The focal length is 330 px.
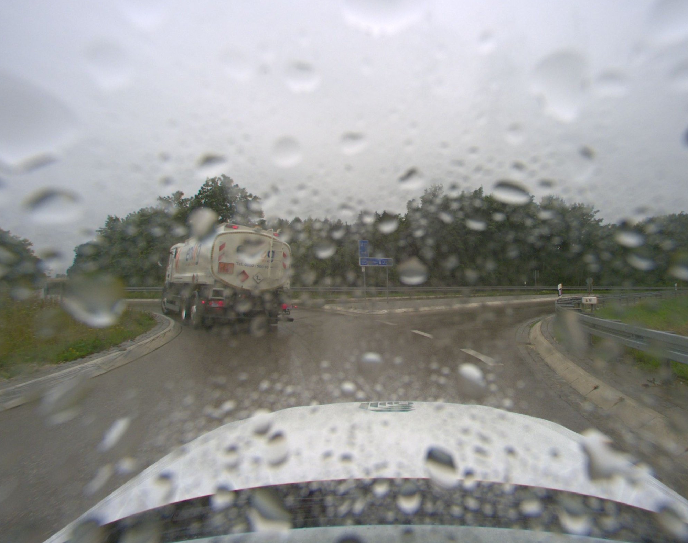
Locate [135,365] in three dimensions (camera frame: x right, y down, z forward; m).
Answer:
(-3.54, 1.62, 6.21)

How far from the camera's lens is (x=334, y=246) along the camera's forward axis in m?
17.8

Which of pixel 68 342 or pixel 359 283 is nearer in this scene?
pixel 68 342

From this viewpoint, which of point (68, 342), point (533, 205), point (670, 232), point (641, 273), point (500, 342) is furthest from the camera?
point (670, 232)

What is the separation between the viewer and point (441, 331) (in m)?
9.71

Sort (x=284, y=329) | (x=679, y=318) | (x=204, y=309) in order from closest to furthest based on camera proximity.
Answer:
1. (x=204, y=309)
2. (x=284, y=329)
3. (x=679, y=318)

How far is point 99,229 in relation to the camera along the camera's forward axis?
56.6m

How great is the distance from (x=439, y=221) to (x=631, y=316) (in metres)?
26.7

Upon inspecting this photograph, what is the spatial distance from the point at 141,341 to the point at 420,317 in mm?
13298

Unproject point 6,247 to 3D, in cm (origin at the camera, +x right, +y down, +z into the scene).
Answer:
(-7624, -538, 8621)

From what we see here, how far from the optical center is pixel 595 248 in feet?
141

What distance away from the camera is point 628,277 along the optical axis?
46.9 metres

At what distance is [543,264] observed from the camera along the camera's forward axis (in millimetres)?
43684

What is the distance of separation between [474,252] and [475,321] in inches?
1122

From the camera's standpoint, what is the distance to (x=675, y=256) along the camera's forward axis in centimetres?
4869

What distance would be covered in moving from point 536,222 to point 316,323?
36.1 metres

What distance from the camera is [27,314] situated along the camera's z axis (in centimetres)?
896

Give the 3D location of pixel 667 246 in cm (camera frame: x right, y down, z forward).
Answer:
(5285, -399, 4855)

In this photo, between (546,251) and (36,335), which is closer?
(36,335)

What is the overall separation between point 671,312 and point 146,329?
2469 cm

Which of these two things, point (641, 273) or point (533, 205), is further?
point (641, 273)

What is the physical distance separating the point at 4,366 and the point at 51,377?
1172mm

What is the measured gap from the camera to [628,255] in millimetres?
46589
